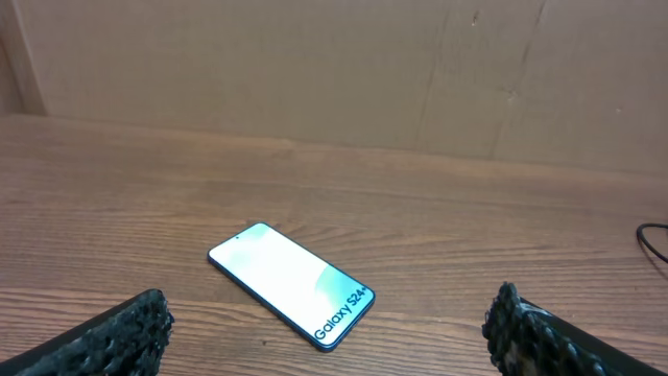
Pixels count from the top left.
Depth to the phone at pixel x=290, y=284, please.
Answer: 12 in
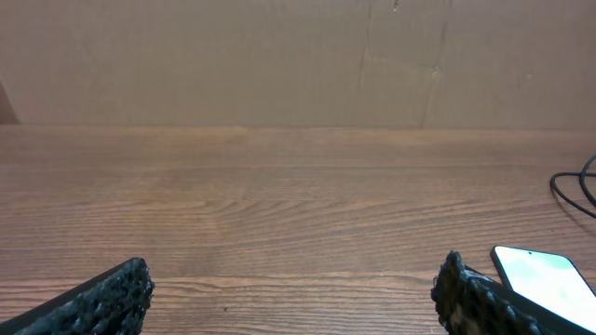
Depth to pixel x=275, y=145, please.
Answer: 22 in
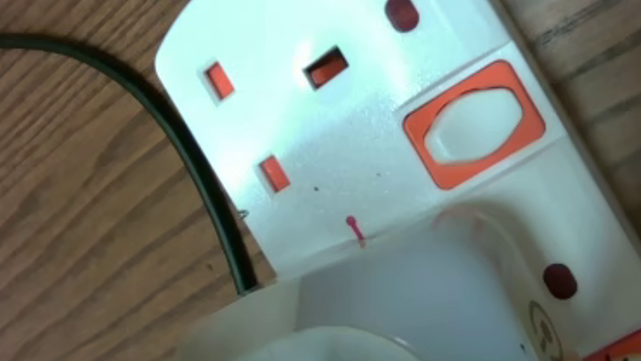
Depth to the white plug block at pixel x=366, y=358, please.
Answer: 3 in
